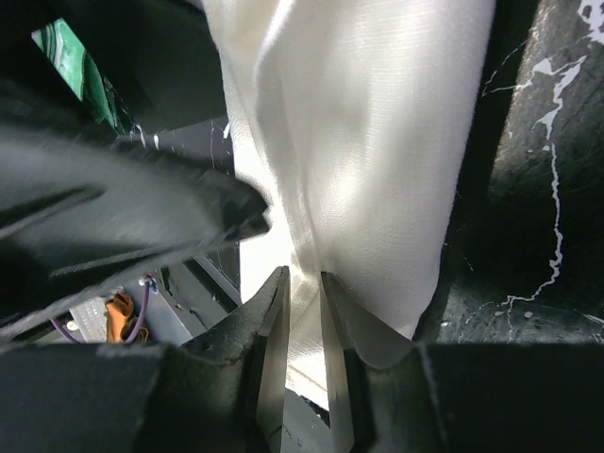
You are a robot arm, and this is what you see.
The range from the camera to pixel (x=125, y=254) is 0.091 m.
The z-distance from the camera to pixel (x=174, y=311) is 0.456 m.
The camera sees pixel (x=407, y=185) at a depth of 0.105 m.
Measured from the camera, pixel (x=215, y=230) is 0.085 m away.
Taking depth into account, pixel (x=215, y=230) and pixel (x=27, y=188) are 0.040 m apart.
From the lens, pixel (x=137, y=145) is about 0.077 m away.
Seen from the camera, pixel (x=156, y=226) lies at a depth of 0.084 m.
